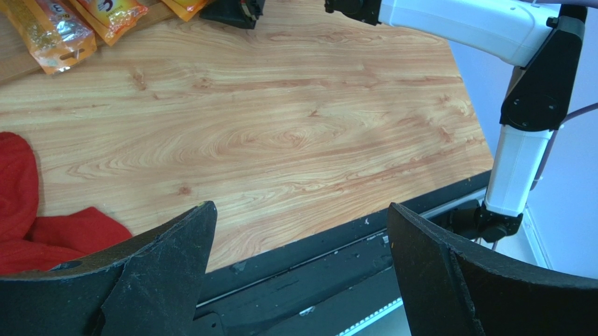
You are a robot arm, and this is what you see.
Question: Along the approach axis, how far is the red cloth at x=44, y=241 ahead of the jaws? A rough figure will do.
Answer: Roughly 0.06 m ahead of the tips.

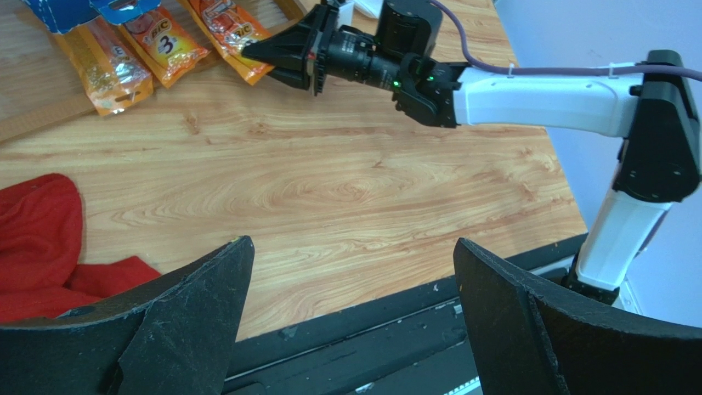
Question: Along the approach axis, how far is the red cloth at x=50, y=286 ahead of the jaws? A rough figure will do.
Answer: Roughly 0.06 m ahead of the tips.

